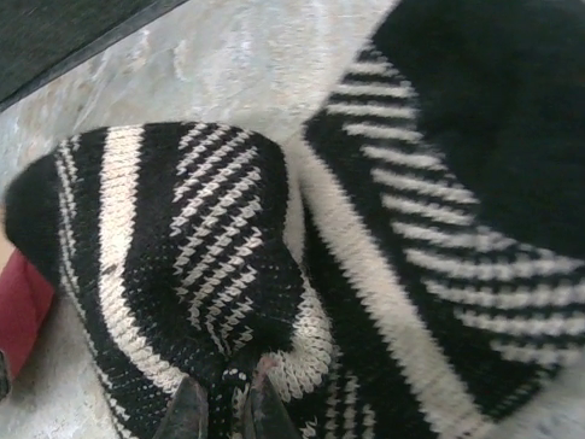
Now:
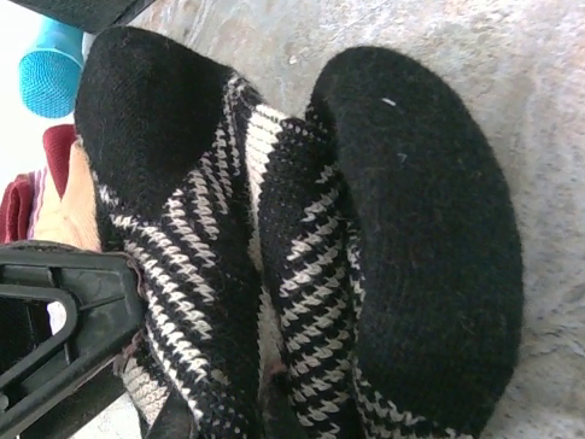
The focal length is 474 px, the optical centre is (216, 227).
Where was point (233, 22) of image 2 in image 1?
[122, 102]
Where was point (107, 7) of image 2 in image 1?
[4, 83]
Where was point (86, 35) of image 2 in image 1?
out of view
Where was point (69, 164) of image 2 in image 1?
out of view
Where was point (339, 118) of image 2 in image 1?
moved
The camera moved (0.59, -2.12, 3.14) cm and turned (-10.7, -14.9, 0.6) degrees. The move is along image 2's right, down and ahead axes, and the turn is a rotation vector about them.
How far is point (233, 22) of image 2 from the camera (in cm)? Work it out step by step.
Same point in image 1: (122, 102)
Lens distortion: small
Without the rotation = (122, 102) rotated by (10.7, 14.9, -0.6) degrees = (243, 5)
Shift in y = 5 − 22 = -17 px
Pixels from centre = 5 − 227 = -222 px
Depth = (focal length × move down − pixels from centre × move ahead) / shift = (474 × (-2.12) − (-222) × 3.14) / (-17) = (-1004.88 − (-697.08)) / (-17) = -307.8 / (-17) = 18.1 cm
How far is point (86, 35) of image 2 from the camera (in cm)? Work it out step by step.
Same point in image 1: out of view, so can't triangulate
Estimated depth ≈ 38.1 cm
